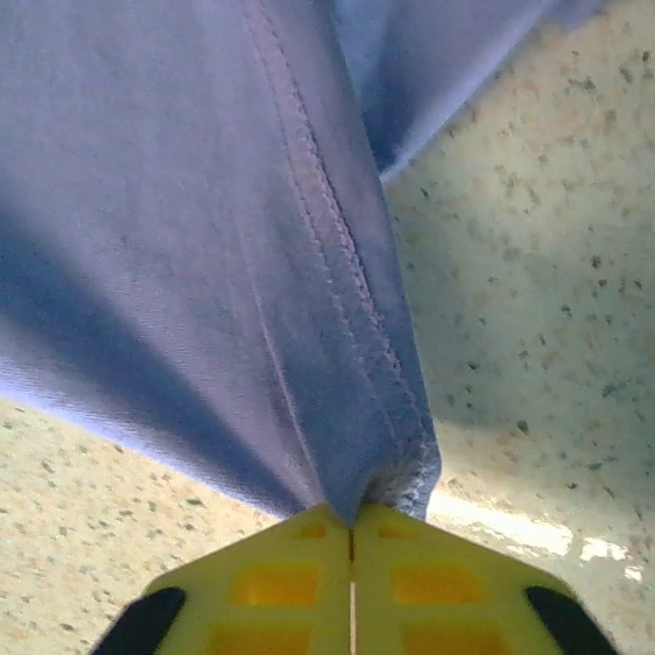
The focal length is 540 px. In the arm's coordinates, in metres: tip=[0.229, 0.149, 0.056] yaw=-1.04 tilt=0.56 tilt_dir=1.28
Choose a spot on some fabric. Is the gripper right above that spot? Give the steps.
Fabric: pixel (153, 258)
Going straight down, the gripper lands at: (422, 461)
Gap right in the image: about -0.068 m
Gap up in the image: about 0.053 m
Image right, in the arm's axes = (cos(yaw), sin(yaw)) = (cos(-1.04), sin(-1.04)) = (0.506, -0.862)
Image up, in the arm's axes = (-sin(yaw), cos(yaw)) = (0.862, 0.506)
Move = gap right * image right + gap up * image up = -0.068 * (0.506, -0.862) + 0.053 * (0.862, 0.506) = (0.011, 0.085) m
New position = tip + move = (0.229, 0.149) + (0.011, 0.085) = (0.240, 0.234) m
Distance to move = sqrt(0.011^2 + 0.085^2) = 0.086 m
Lined up (within 0.02 m)? 0.086 >= 0.02, so no
